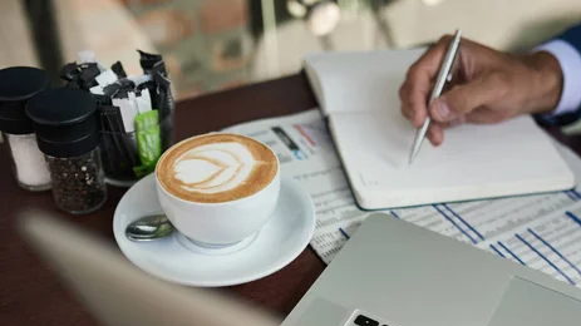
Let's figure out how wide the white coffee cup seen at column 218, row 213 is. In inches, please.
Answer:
Best guess: 3.3 in.
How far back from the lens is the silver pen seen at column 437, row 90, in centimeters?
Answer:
93.9 cm.
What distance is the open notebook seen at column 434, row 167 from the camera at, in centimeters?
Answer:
Maybe 93.6 cm.
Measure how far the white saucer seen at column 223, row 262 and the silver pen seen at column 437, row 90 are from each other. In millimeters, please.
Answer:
That's roughly 256 mm.
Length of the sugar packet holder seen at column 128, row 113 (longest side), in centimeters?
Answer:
It's 9.2 cm long.
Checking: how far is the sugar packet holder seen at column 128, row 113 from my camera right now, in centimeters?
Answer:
Around 84.2 cm.
